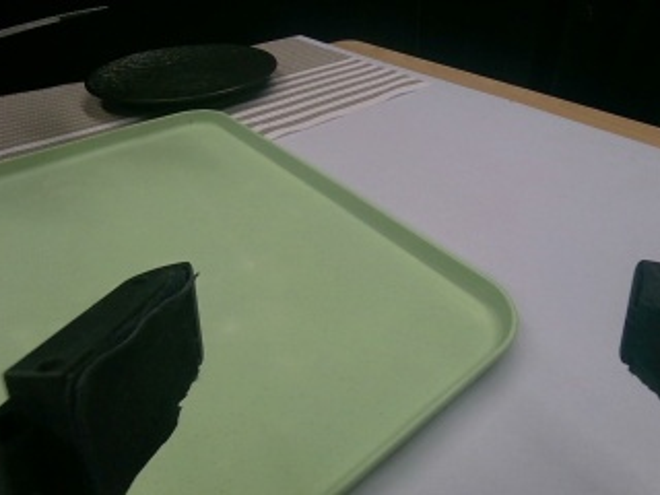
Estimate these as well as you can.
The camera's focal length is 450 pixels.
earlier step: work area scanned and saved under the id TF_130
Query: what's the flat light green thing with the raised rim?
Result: it's a tray.
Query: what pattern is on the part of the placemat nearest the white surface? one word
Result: striped
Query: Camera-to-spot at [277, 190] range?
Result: 334 mm.
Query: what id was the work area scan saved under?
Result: the scan was saved under TF_130.
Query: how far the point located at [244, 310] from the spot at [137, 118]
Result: Looks like 323 mm.
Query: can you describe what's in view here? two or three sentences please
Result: a light green tray with a raised rim sits on a white tabletop, with a dark oval dish on a placemat behind it. two dark gripper fingers show at the left and right edges. the background is very dark.
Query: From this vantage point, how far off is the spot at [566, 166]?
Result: Around 345 mm.
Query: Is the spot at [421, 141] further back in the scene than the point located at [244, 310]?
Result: Yes
